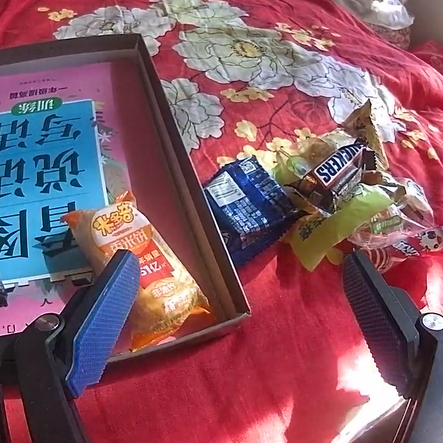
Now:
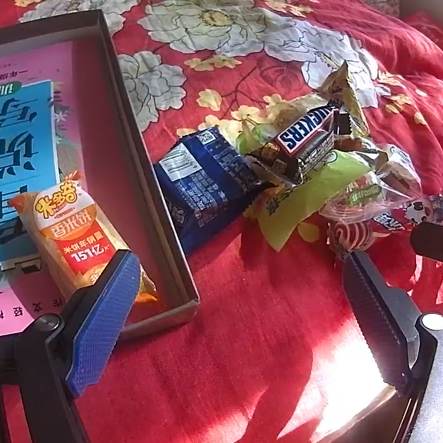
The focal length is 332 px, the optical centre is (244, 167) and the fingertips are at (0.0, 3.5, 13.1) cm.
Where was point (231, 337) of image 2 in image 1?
[270, 347]
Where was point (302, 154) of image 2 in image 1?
[336, 187]
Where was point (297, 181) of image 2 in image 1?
[331, 210]
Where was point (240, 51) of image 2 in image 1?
[272, 84]
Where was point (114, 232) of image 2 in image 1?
[169, 251]
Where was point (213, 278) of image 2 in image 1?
[253, 294]
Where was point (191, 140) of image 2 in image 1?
[234, 169]
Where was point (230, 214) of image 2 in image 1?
[269, 238]
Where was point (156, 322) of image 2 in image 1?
[211, 332]
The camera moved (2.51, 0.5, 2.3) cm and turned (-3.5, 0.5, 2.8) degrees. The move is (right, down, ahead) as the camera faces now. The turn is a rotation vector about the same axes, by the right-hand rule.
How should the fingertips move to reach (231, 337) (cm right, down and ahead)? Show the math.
Same point in image 1: (270, 347)
Lens distortion: too large to triangulate
Depth ≈ 15.8 cm
Right of the camera ≈ -0.7 cm
Down from the camera ≈ 8.9 cm
Offset = (right, down, depth) - fingertips = (-0.7, 8.9, 15.8) - (0.0, 3.5, 13.1) = (-0.7, 5.4, 2.7) cm
Would the fingertips close on that exact spot? no
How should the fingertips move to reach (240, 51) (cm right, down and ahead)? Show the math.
Same point in image 1: (272, 84)
Lens distortion: small
With the camera's turn undone = (272, 84) rotated by (3.5, -0.5, -2.8) degrees = (265, 61)
Shift in x = 265 - 240 = 25 px
Pixels from centre = 265 - 244 = 21 px
Depth = (focal length * move right - pixels from centre * move ahead) / shift = (332 * 2.51 - 21 * 2.3) / 25 = (833.32 - 48.3) / 25 = 785.02 / 25 = 31.4 cm
Right of the camera ≈ -0.4 cm
Down from the camera ≈ -11.5 cm
Offset = (right, down, depth) - fingertips = (-0.4, -11.5, 31.4) - (0.0, 3.5, 13.1) = (-0.4, -15.0, 18.3) cm
Would the fingertips close on that exact spot? no
